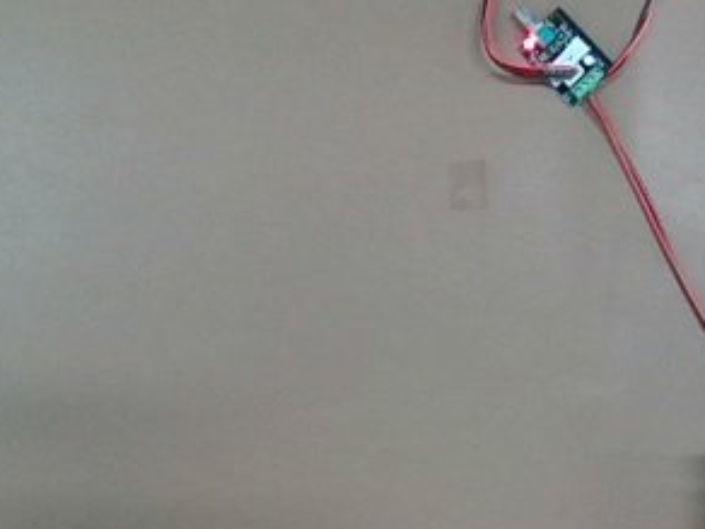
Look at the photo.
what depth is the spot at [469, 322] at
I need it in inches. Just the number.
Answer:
22.8
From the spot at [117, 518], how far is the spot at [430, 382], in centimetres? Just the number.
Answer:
21.6
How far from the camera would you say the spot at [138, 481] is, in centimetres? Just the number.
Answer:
59.4
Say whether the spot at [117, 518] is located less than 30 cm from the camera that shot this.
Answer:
No
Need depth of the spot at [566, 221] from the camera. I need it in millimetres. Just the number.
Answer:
576
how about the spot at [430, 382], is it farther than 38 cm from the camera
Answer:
Yes
